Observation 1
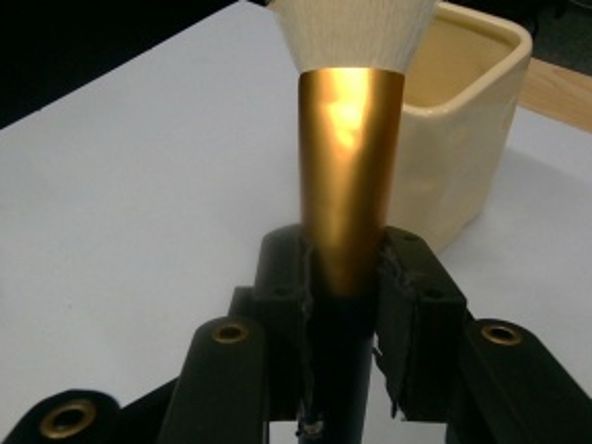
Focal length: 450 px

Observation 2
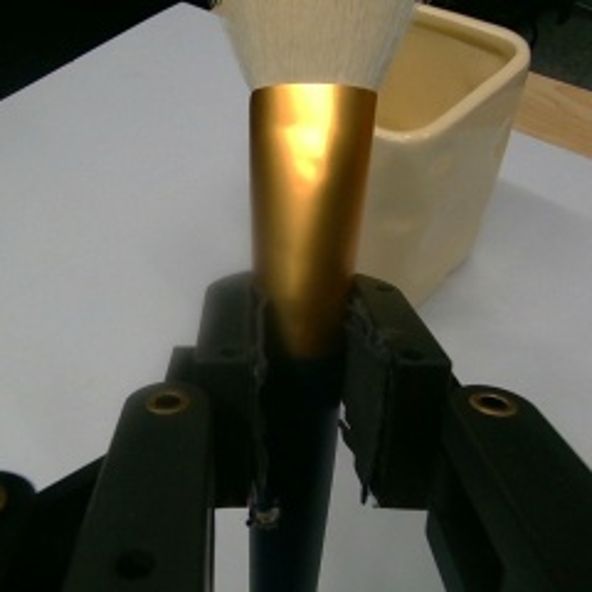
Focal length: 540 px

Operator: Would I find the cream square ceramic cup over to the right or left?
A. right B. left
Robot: A.
